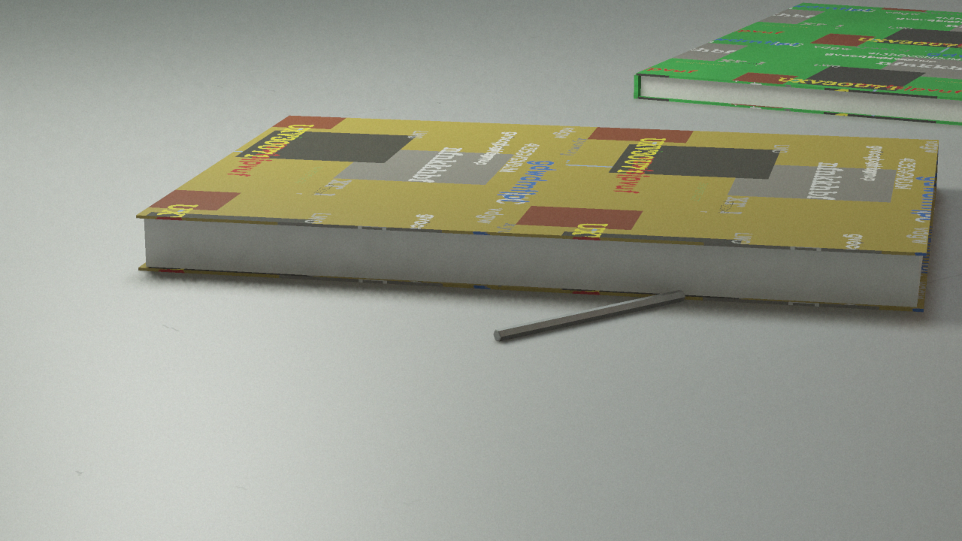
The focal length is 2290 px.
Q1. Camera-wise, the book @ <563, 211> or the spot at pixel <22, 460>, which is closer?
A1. the spot at pixel <22, 460>

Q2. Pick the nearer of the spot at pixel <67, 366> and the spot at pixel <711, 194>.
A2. the spot at pixel <67, 366>

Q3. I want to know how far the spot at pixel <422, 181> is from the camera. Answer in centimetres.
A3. 75.6 cm

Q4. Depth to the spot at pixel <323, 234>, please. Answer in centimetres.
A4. 70.2 cm

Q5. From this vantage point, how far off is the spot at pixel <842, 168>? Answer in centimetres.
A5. 77.2 cm

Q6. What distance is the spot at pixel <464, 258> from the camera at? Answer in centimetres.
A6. 69.4 cm

